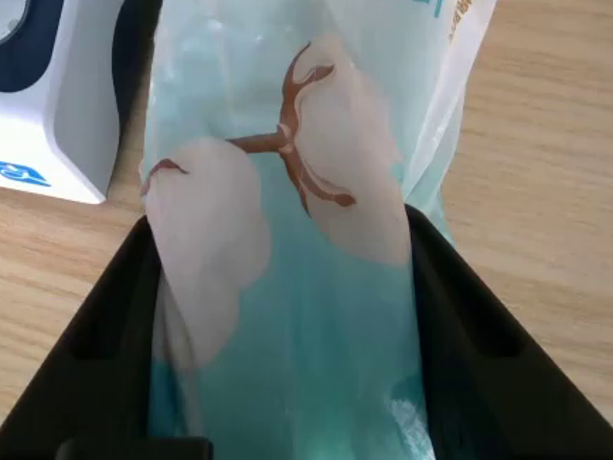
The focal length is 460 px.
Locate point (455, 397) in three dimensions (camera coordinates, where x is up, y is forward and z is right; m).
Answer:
(-0.029, 0.085, 0.026)

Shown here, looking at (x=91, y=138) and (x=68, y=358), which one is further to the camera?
(x=91, y=138)

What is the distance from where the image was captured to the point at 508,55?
18.9 centimetres

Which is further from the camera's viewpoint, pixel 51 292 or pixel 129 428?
pixel 51 292

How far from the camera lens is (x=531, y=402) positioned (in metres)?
0.08

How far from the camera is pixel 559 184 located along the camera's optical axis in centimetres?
18.5

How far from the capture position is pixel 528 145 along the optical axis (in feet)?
0.61

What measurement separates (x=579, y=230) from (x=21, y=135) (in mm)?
188

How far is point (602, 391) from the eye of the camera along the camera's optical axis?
0.17 metres

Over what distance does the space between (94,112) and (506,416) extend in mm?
128

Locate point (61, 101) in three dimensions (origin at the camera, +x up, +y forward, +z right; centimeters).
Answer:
(3.3, 11.1, -6.3)

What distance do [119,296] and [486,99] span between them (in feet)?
0.51

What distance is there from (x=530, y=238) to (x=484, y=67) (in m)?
0.07

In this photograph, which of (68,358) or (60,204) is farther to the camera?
(60,204)

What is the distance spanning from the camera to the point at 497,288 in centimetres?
17.6

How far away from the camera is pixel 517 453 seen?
0.07m

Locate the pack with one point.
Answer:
[282,152]

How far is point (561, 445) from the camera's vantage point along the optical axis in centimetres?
7.1
